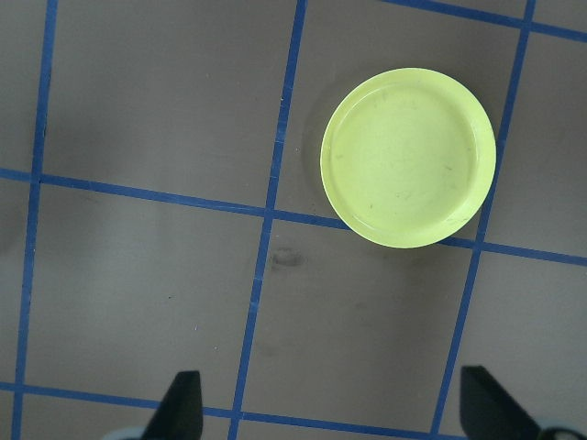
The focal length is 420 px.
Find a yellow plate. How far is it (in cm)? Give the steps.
Pixel: (408, 153)
Endpoints: (407, 68), (407, 247)
Size in the image = 247 - 68 = 179 px
Actual size ≈ 18.4 cm
Distance from the camera = focal length * actual size / size in the image = 420 * 18.4 / 179 = 43.2 cm
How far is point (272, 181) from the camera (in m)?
0.451
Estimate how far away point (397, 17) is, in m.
0.432
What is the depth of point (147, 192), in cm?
44.5
